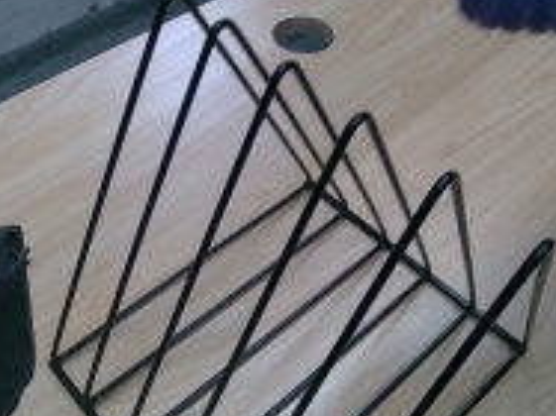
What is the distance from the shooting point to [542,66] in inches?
19.83

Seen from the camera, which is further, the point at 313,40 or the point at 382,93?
the point at 313,40

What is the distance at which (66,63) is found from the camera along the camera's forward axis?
4.587ft

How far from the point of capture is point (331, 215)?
0.398 metres

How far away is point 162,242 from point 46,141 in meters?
0.119

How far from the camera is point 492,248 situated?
390mm

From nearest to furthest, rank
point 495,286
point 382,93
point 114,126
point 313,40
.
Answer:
point 495,286 < point 114,126 < point 382,93 < point 313,40

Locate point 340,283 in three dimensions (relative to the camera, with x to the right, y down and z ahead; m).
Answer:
(0.034, 0.043, 0.366)

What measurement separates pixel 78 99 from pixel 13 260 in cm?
40.1

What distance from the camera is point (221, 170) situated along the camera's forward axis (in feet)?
1.374

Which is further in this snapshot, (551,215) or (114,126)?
(114,126)

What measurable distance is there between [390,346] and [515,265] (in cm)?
9.5

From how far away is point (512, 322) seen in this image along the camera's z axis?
0.358m

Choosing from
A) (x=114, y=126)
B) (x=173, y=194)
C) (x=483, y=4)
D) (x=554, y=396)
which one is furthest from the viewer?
(x=114, y=126)

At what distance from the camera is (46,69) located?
1.380 meters

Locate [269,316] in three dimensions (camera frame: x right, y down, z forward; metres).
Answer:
(-0.006, 0.059, 0.352)

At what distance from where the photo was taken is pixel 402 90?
1.570 feet

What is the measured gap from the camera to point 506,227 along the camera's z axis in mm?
401

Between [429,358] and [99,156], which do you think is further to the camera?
[99,156]

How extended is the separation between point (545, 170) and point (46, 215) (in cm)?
32.1

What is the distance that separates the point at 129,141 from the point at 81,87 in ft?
0.226

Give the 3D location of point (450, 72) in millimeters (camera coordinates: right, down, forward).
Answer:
(128, -101, 494)

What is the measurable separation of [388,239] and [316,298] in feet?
0.193
